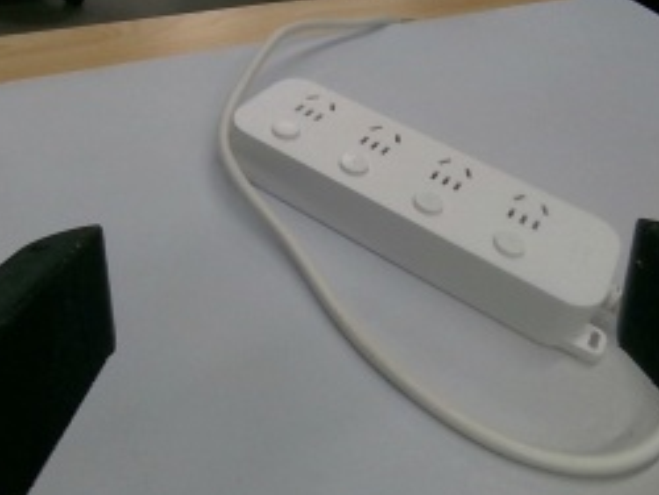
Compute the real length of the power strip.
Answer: It's about 19.8 centimetres long.
